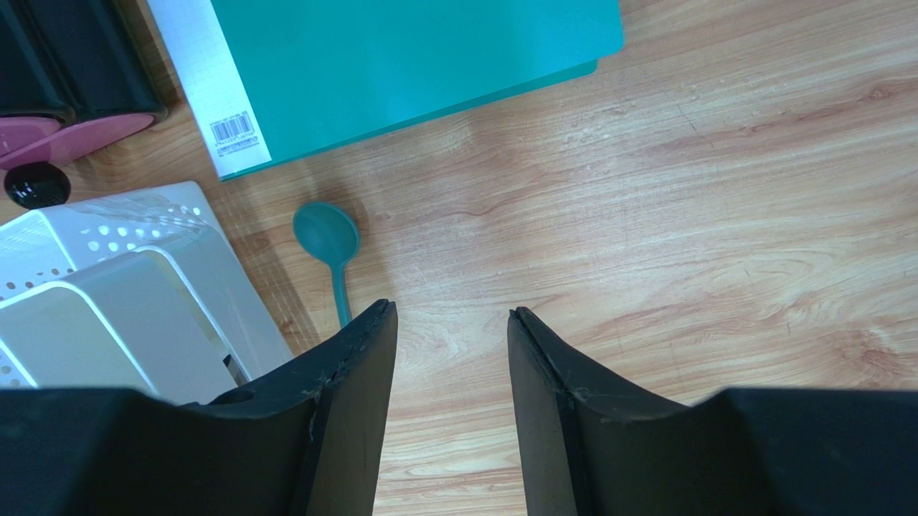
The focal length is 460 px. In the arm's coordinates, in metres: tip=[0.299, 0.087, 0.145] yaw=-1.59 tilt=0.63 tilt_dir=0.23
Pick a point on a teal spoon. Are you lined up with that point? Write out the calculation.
Teal spoon: at (326, 231)
Going straight down, the gripper lands at: (493, 225)
Gap right in the image ≈ -0.100 m
Gap up in the image ≈ -0.005 m
Image right, in the arm's axes = (cos(yaw), sin(yaw)) = (cos(-1.59), sin(-1.59)) = (-0.019, -1.000)
Image up, in the arm's axes = (-sin(yaw), cos(yaw)) = (1.000, -0.019)
Move = gap right * image right + gap up * image up = -0.100 * (-0.019, -1.000) + (-0.005) * (1.000, -0.019) = (-0.003, 0.100) m
New position = tip + move = (0.299, 0.087) + (-0.003, 0.100) = (0.296, 0.187) m
Distance to move = sqrt((-0.003)^2 + 0.100^2) = 0.100 m
Lined up (within 0.02 m)? 0.100 >= 0.02, so no
